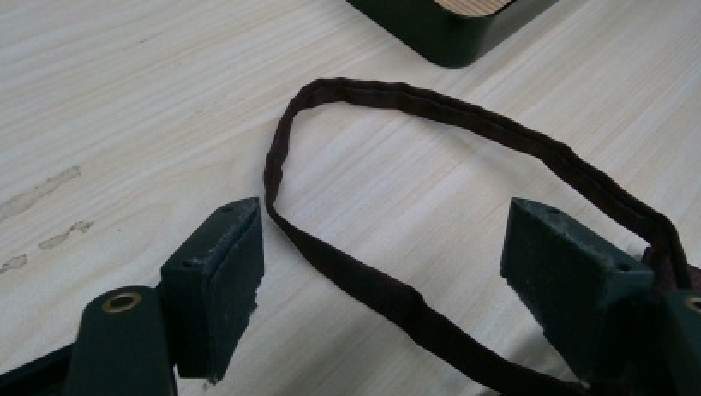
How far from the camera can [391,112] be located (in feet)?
0.59

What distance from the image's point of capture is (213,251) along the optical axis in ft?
0.24

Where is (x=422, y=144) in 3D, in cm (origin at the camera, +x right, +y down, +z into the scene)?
(3.3, -2.4, 17.1)

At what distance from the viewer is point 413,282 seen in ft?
0.46

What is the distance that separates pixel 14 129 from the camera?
6.25 inches

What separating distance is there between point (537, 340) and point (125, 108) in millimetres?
196

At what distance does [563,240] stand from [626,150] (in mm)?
142

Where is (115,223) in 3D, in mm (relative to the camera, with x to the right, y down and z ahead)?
(-90, 10, 142)

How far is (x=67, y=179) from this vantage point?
15.0cm

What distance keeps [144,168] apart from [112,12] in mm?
106

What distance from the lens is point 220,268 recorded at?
0.07m

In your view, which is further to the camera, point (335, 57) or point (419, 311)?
point (335, 57)

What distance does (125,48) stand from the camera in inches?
7.33

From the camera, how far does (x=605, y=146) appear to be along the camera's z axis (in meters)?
0.18

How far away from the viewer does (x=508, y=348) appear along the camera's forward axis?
0.13 m

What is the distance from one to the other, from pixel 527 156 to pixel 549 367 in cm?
9.0

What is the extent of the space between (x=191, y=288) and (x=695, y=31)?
12.36 inches

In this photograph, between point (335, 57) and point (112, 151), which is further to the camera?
point (335, 57)

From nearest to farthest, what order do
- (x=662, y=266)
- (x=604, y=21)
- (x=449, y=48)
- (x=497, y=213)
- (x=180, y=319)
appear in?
1. (x=180, y=319)
2. (x=662, y=266)
3. (x=497, y=213)
4. (x=449, y=48)
5. (x=604, y=21)

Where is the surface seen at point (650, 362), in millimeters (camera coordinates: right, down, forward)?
(51, 28, 62)

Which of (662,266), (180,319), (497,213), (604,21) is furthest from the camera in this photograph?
(604,21)

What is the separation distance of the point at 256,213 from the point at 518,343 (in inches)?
4.12
